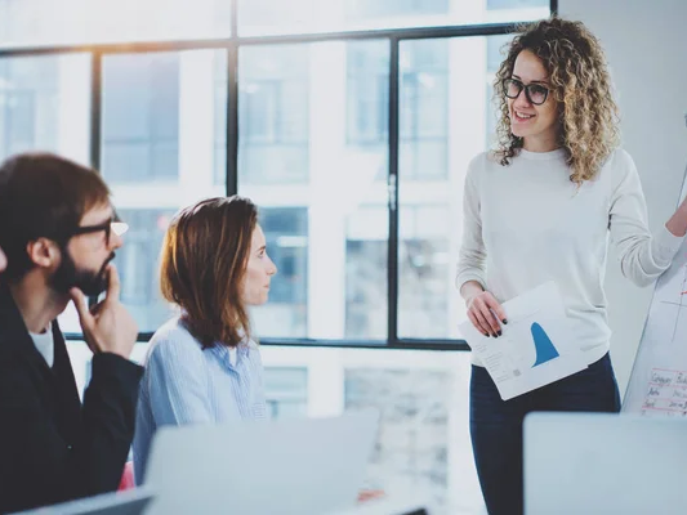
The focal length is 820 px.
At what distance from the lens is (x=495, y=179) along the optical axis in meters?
2.12

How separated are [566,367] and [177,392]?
950 millimetres

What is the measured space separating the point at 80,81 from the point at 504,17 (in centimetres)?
260

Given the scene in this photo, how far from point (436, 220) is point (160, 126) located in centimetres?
206

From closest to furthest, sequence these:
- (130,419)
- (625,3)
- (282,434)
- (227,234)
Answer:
(282,434)
(130,419)
(227,234)
(625,3)

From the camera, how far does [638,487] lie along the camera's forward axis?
2.70 feet

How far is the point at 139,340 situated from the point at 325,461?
2888mm

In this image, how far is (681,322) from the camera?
2.01m

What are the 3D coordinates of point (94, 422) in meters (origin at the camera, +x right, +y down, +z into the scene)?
(-0.43, 0.29, 1.42)

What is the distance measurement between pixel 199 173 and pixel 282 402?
5.38ft

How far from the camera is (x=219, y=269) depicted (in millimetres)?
1790

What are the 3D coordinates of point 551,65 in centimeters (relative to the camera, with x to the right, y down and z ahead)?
(52, -48, 202)

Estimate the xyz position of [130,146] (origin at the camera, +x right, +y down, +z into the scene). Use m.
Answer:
(-1.32, -0.69, 5.06)

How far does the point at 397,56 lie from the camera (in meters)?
3.29

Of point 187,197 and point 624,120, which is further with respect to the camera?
point 187,197

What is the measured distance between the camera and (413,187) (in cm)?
356

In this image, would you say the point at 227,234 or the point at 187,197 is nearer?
the point at 227,234

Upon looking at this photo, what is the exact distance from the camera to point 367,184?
380 cm

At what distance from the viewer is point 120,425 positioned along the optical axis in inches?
56.6

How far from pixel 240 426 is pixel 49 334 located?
789 millimetres

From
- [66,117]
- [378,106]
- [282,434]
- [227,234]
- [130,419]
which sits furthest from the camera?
[66,117]

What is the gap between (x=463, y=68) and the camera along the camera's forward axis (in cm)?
375

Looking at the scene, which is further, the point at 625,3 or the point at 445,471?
the point at 445,471
